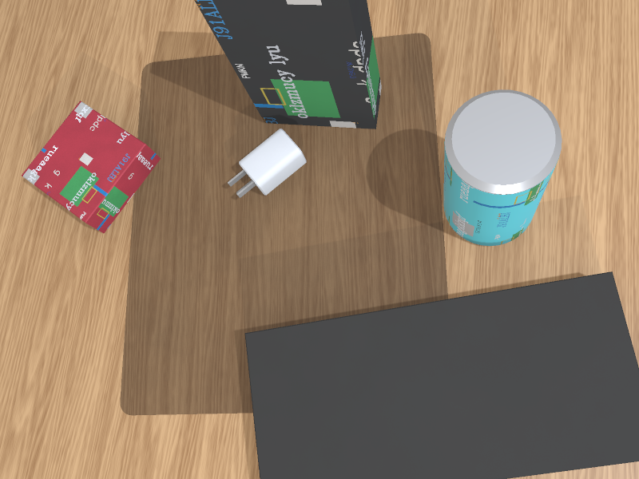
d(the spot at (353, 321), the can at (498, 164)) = 14.9 centimeters
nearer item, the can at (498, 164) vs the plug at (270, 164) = The can
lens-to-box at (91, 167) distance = 53.0 centimeters
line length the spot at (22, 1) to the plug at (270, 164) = 32.0 centimeters
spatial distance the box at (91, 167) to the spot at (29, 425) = 20.7 centimeters
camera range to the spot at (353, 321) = 45.8 centimeters
